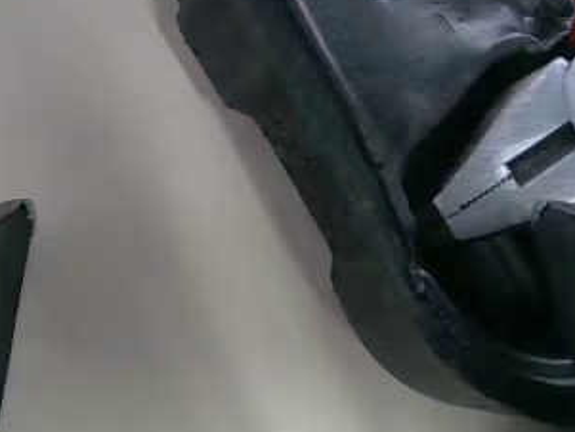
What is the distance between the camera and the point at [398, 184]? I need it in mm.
94
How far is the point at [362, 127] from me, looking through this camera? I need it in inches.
3.6
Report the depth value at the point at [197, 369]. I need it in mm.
107
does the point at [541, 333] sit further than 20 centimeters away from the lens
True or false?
false
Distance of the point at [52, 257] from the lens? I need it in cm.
10.1
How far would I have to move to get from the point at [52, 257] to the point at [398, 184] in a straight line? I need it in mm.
47
